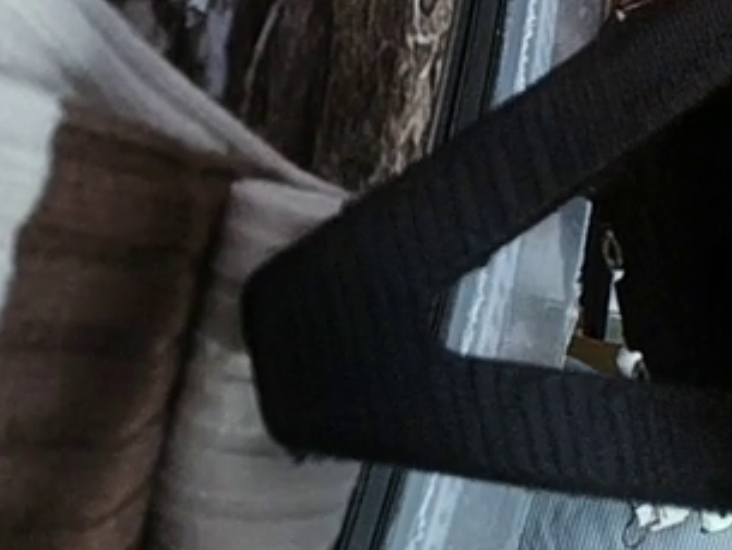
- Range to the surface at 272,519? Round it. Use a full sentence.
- The surface at 272,519 sits 8 centimetres from the camera.
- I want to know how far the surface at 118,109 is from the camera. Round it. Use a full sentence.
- The surface at 118,109 lies at roughly 6 centimetres from the camera.
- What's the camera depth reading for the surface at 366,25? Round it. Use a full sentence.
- The depth at the surface at 366,25 is 13 centimetres.
